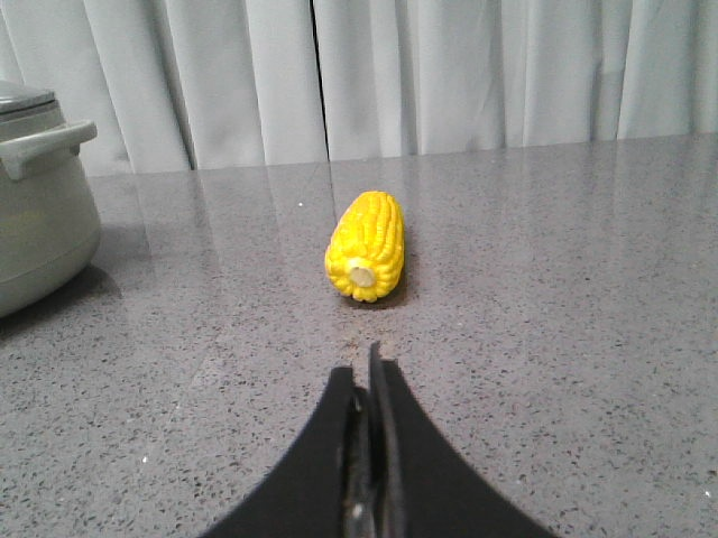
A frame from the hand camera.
The approach-axis offset between the TCP and the pot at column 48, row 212 is 267 millimeters.
To grasp the pot, the jaws have to slide left.
To be level with the bright yellow corn cob, the gripper must still advance 227 millimeters.
